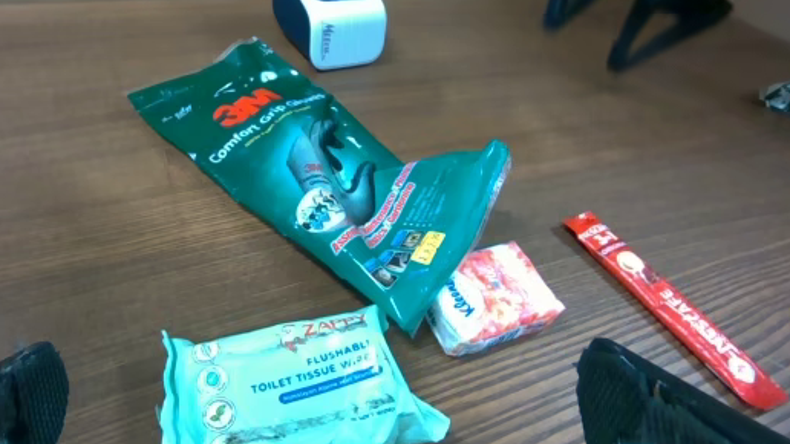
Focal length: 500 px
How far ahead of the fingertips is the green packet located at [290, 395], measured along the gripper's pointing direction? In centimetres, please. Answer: 8.9 cm.
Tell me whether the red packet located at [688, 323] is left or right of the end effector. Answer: Right.
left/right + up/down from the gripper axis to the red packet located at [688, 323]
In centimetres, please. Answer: Right 22.9 cm, down 13.8 cm.
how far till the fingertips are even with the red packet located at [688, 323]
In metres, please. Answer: 0.171 m.
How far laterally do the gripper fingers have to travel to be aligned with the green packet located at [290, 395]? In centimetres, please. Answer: Left 1.5 cm.
